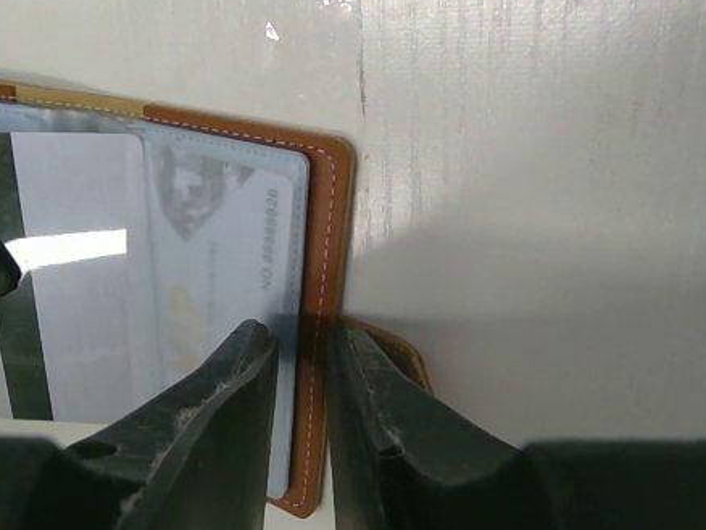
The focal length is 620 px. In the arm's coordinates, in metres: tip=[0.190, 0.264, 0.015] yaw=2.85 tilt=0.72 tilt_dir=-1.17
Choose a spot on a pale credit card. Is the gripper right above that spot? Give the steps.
Pale credit card: pixel (157, 239)
Spot straight below the gripper: (315, 328)
Error right in the image ≈ -0.039 m
Error up in the image ≈ 0.019 m
Image right, in the arm's axes = (cos(yaw), sin(yaw)) = (cos(2.85), sin(2.85)) = (-0.958, 0.287)
Image up, in the arm's axes = (-sin(yaw), cos(yaw)) = (-0.287, -0.958)
Move = error right × image right + error up × image up = -0.039 × (-0.958, 0.287) + 0.019 × (-0.287, -0.958) = (0.032, -0.029) m
Target = tip + move = (0.190, 0.264) + (0.032, -0.029) = (0.222, 0.235) m
Length of the move = √(0.032² + (-0.029)²) = 0.043 m
Lined up (within 0.02 m)? 0.043 ≥ 0.02, so no
